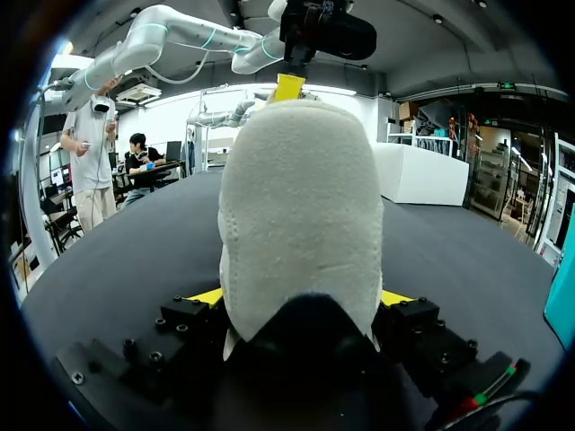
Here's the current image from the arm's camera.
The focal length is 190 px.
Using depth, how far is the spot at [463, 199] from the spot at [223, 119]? 190.5 centimetres
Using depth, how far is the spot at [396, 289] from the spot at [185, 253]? 22.0 centimetres
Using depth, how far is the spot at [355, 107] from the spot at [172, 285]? 527.3 centimetres
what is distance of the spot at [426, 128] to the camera 276.9 centimetres
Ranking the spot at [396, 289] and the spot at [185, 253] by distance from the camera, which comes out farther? the spot at [185, 253]
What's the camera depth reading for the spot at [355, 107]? 415.8 centimetres
